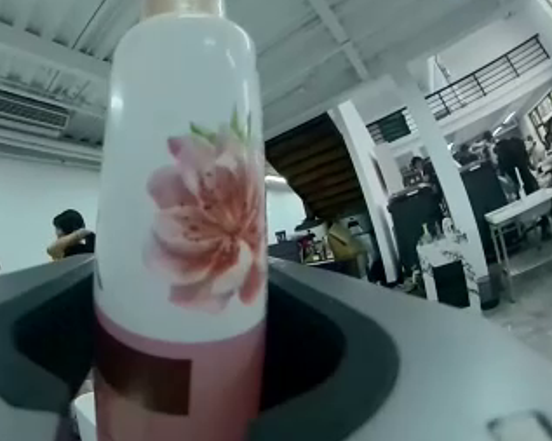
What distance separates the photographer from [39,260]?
2.263 metres

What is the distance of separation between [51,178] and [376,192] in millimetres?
4205

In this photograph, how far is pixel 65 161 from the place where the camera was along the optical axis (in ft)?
8.243

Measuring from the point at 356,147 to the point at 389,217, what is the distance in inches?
44.29

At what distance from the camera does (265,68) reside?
8.214 feet

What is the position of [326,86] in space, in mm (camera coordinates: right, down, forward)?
(732, -1646, 3177)

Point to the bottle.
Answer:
(181,199)

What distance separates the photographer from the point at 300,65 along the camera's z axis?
2.526 m

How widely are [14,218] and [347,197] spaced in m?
5.116

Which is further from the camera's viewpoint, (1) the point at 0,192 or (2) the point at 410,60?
(2) the point at 410,60

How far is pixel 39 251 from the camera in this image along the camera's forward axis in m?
2.266

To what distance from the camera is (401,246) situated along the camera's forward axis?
3245 millimetres

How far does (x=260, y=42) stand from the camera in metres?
2.070

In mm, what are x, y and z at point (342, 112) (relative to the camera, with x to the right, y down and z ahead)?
(970, -1408, 3520)

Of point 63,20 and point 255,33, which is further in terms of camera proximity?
point 255,33

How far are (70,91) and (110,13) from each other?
3.630ft

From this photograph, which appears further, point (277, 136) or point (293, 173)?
point (293, 173)

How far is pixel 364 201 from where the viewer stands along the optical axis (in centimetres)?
423.8
